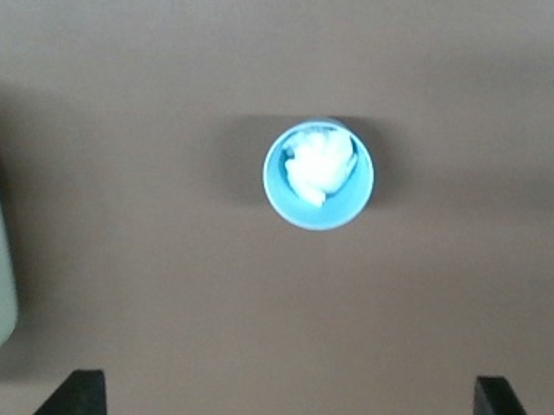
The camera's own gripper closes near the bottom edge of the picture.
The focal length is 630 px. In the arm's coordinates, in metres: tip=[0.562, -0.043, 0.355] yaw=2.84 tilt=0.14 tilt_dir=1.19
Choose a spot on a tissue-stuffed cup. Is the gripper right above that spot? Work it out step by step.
Tissue-stuffed cup: pixel (319, 174)
Going straight down, the gripper lands at: (321, 158)
Offset right in the picture ~ -0.002 m
Offset up in the picture ~ -0.012 m
Picture right, in the arm's axes = (cos(yaw), sin(yaw)) = (cos(2.84), sin(2.84)) = (-0.955, 0.297)
Picture up, in the arm's axes = (-sin(yaw), cos(yaw)) = (-0.297, -0.955)
Move = offset right * picture right + offset up * picture up = -0.002 * (-0.955, 0.297) + (-0.012) * (-0.297, -0.955) = (0.005, 0.011) m
Goal = tip + move = (0.562, -0.043) + (0.005, 0.011) = (0.567, -0.032) m
Distance to move = sqrt(0.005**2 + 0.011**2) = 0.012 m
Lined up (within 0.02 m)? 0.012 < 0.02, so yes
